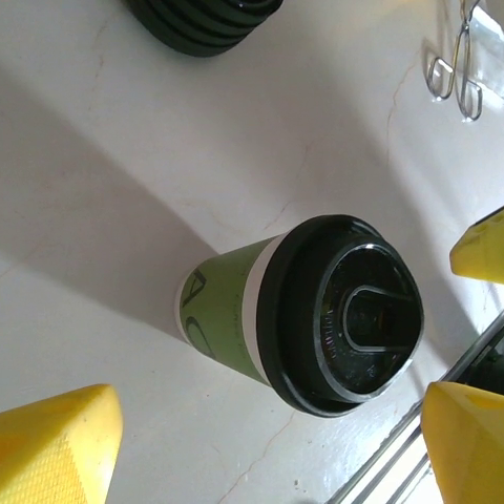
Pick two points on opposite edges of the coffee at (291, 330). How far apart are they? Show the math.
Physical span ≈ 10.9 cm
Opposite edges: (215, 360), (415, 282)
Span in pixels = √((415 - 215)² + (360 - 282)²) = 215 px
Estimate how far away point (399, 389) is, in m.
0.38
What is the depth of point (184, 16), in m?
0.23
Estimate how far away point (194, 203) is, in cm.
27.2
